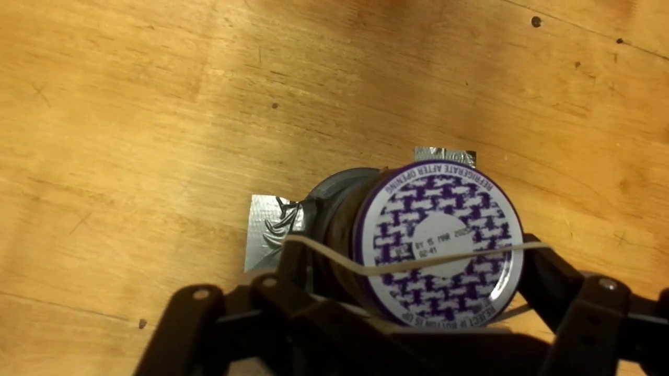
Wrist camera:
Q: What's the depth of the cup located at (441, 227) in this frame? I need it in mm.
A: 141 mm
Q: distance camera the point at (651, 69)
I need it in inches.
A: 12.9 in
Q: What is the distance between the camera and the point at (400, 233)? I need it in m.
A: 0.139 m
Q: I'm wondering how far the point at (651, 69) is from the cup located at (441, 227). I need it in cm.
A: 31.9 cm
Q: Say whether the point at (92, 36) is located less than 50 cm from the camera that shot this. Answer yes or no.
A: Yes
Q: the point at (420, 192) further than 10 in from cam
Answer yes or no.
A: No
